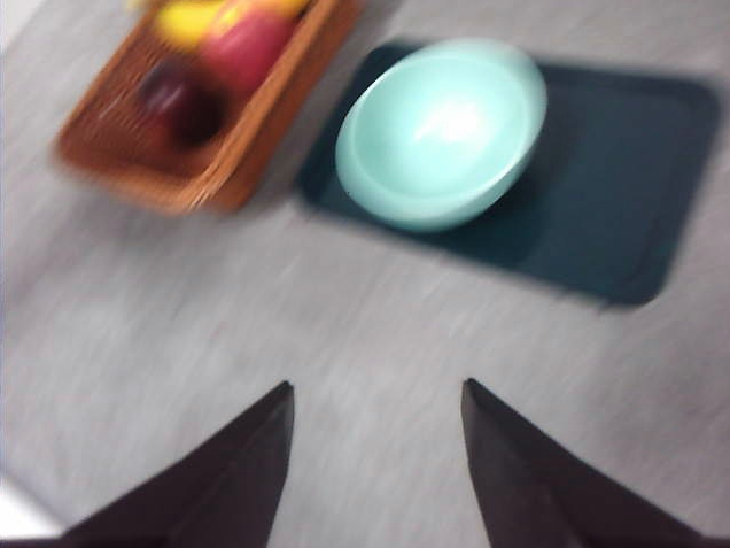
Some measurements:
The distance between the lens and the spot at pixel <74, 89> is 58.3 cm.
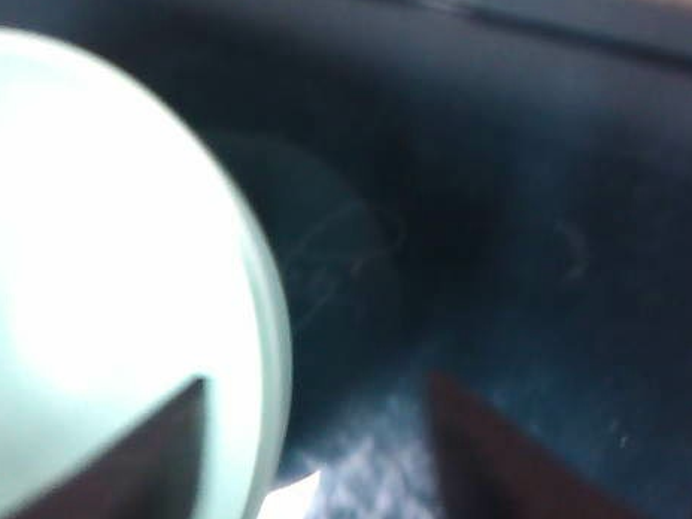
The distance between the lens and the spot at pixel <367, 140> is 15.6 cm.
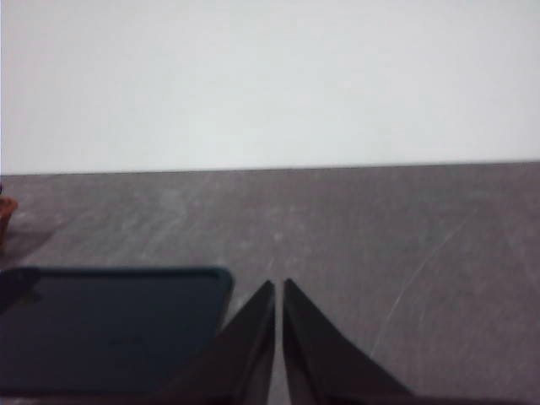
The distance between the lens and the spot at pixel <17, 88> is 71.1 cm.
